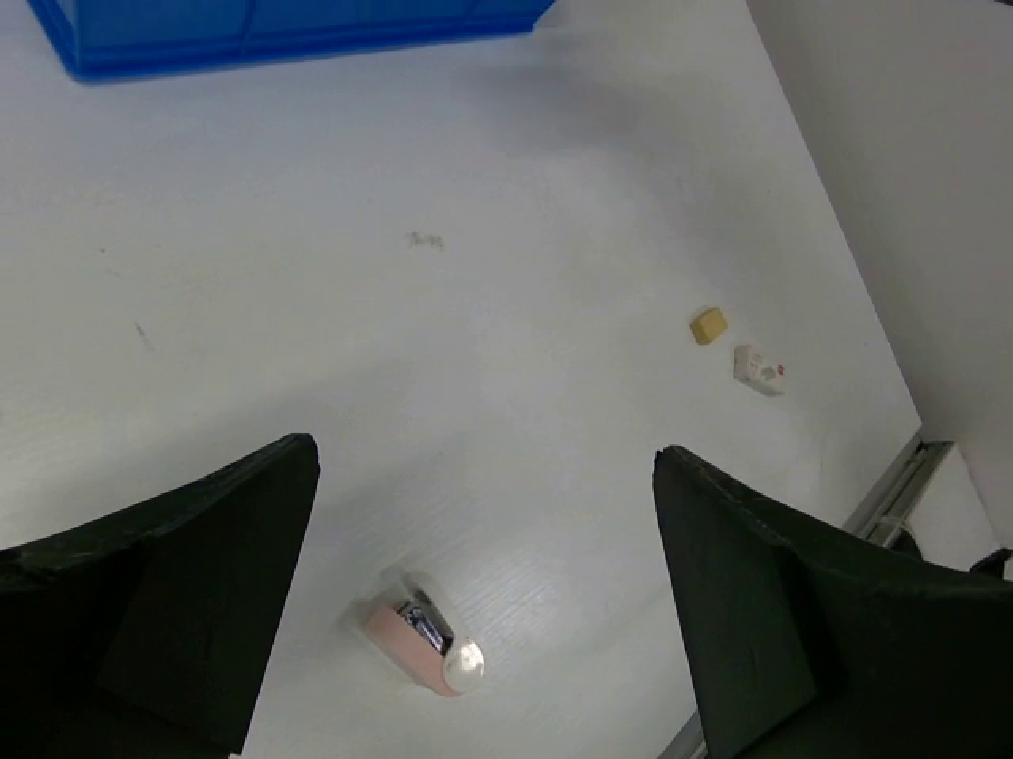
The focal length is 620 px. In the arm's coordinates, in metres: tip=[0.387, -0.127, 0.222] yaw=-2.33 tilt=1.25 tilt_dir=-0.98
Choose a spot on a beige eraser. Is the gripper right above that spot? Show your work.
Beige eraser: pixel (709, 326)
Going straight down, the gripper lands at: (273, 517)
Gap right in the picture ≈ 0.338 m
Gap up in the picture ≈ 0.177 m
Picture right, in the arm's axes = (cos(yaw), sin(yaw)) = (cos(-2.33), sin(-2.33)) = (-0.688, -0.725)
Picture up, in the arm's axes = (-sin(yaw), cos(yaw)) = (0.725, -0.688)
Move = gap right × picture right + gap up × picture up = 0.338 × (-0.688, -0.725) + 0.177 × (0.725, -0.688) = (-0.104, -0.367) m
Goal = tip + move = (0.387, -0.127) + (-0.104, -0.367) = (0.283, -0.494) m
Distance to move = √((-0.104)² + (-0.367)²) = 0.381 m
Lined up (within 0.02 m)? 0.381 ≥ 0.02, so no
